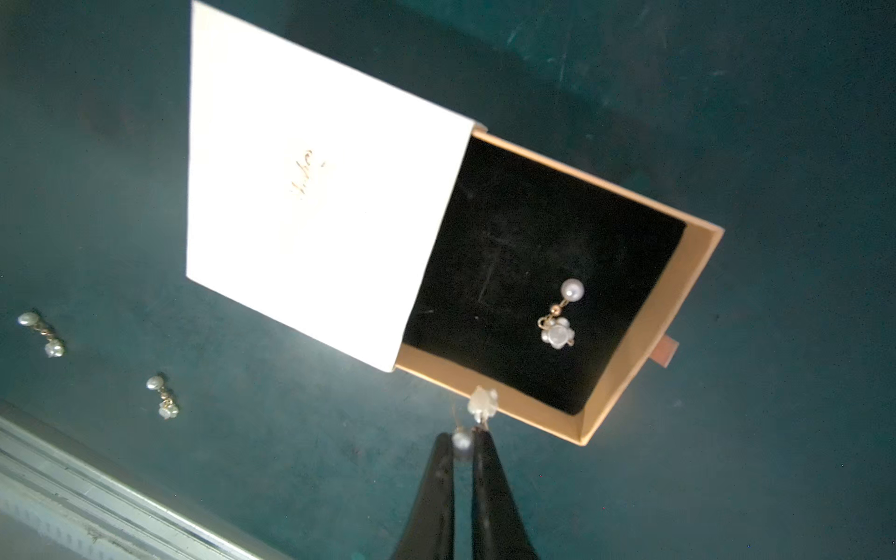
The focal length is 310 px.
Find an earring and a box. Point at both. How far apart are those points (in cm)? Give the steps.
Earring: pixel (558, 335), depth ≈ 12.3 cm
Box: pixel (396, 232), depth ≈ 11.2 cm
Difference in the image plane ≈ 7.1 cm
Depth difference = 12.3 - 11.2 = 1.1 cm
Distance = √(difference in the image plane² + depth difference²) = √(7.1² + 1.1²) = 7.2 cm
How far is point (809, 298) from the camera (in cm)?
12.3
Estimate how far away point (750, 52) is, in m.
0.106
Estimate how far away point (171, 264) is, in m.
0.180
